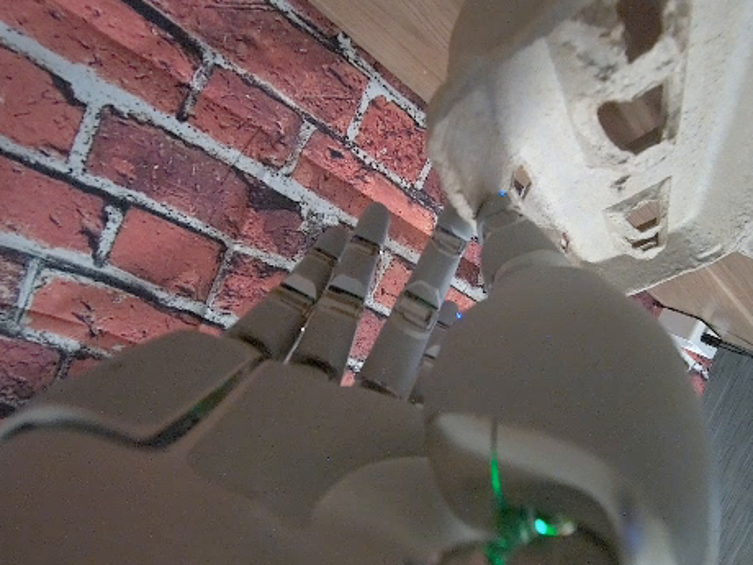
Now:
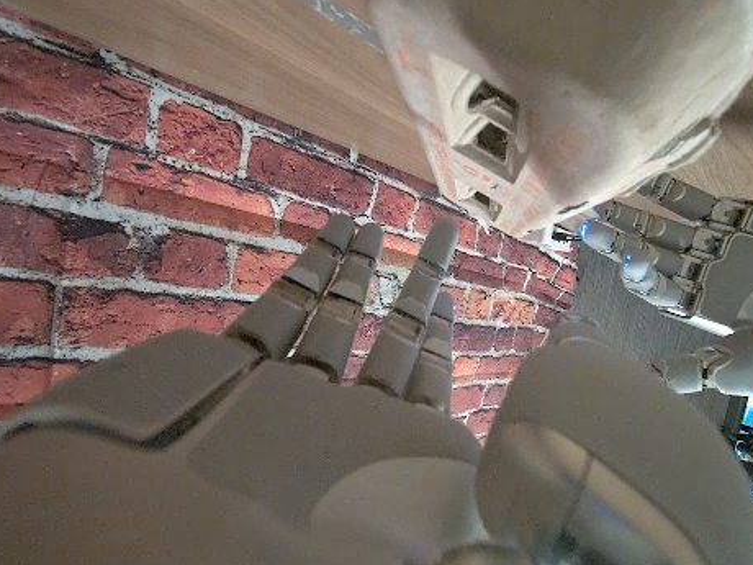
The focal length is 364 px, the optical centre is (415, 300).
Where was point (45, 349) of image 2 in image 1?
[199, 306]
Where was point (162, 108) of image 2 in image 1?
[372, 103]
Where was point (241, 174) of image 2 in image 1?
[418, 185]
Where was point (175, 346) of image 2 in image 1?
on the gripper
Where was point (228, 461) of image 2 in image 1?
on the gripper
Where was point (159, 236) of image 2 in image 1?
[328, 226]
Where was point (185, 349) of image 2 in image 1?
on the gripper
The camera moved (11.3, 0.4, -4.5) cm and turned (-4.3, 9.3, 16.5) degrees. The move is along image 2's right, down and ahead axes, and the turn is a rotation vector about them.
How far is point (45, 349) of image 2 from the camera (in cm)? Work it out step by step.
Match in image 1: (199, 306)
Lens distortion: small
With the camera's turn undone = (199, 306) rotated by (4.3, -9.3, -16.5) degrees = (120, 355)
Parallax in x = 120 - 45 = 75 px
Pixels from centre = 120 - 415 = -295 px
Depth = (focal length * move right - pixels from centre * move ahead) / parallax = (364 * 11.3 - (-295) * (-4.5)) / 75 = (4113.2 - 1327.5) / 75 = 2785.7 / 75 = 37.1 cm
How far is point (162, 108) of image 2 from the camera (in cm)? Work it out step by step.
Match in image 1: (372, 103)
Lens distortion: small, but non-square pixels can throw off triangulation
Depth by eye: about 39.4 cm
